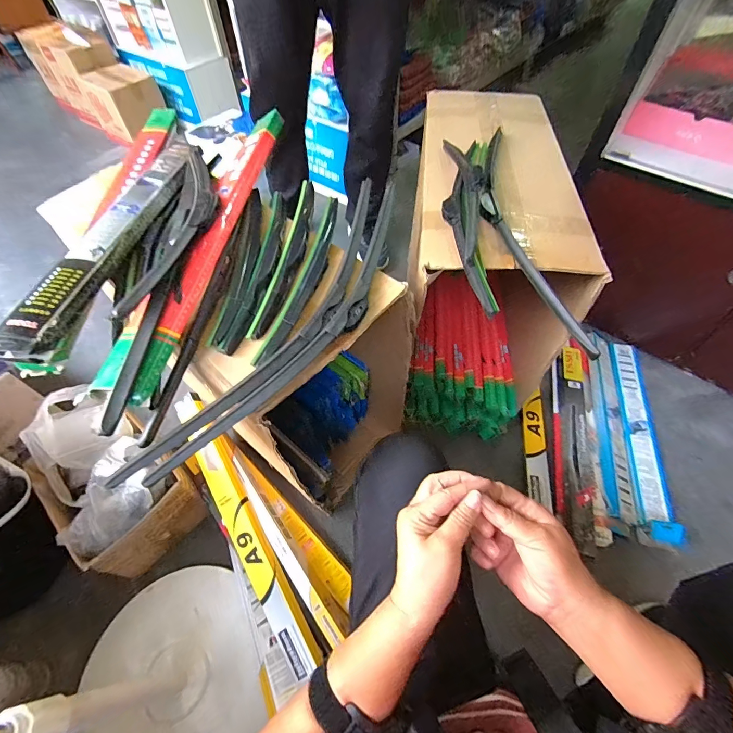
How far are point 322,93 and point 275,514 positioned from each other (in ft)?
4.596

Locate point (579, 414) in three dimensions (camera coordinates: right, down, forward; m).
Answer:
(0.547, 0.124, 0.943)

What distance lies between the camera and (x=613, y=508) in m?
0.822

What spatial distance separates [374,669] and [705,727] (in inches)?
9.11

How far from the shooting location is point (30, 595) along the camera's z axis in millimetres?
692

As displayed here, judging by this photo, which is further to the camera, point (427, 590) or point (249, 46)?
point (249, 46)

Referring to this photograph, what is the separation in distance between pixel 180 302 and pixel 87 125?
7.853 ft

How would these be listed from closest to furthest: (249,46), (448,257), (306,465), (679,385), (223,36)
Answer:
(448,257) < (306,465) < (249,46) < (679,385) < (223,36)

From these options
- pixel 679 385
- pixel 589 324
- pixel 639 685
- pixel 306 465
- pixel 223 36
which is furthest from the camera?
pixel 223 36

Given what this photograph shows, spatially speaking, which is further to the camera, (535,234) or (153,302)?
(535,234)

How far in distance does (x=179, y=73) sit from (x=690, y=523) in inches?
102.55

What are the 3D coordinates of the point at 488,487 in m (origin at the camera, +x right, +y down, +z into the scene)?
(0.110, 0.110, 0.332)

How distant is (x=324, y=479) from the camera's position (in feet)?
2.304

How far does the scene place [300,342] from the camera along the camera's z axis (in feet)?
1.513

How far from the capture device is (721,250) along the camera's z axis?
84.0 cm

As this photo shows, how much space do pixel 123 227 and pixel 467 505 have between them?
0.601 metres

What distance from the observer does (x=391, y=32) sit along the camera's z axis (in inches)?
34.48

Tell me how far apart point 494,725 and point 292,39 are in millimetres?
1273

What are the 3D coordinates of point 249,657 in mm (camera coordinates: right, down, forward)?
(-229, 572, 717)

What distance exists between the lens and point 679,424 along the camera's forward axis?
0.954 meters

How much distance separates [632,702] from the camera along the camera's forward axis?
280mm

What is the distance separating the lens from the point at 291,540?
763 millimetres

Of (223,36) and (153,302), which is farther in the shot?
(223,36)
